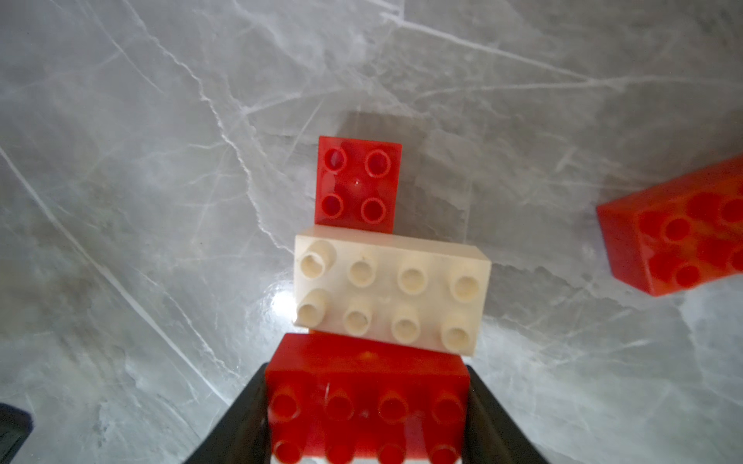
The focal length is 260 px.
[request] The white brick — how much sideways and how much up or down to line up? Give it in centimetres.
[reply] right by 0.7, up by 3.4
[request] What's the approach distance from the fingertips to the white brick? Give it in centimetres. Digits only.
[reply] 0.6
